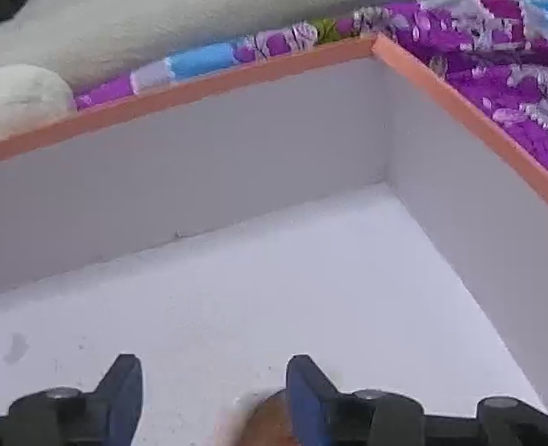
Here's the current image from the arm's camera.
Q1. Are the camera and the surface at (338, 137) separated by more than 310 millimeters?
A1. yes

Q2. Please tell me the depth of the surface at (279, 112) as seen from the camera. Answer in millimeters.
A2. 381 millimeters

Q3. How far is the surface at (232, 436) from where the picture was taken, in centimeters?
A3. 29.7 centimeters

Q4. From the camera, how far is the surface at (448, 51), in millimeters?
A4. 513 millimeters

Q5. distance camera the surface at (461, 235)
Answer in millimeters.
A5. 337 millimeters

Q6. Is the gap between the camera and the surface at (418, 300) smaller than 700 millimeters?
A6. yes

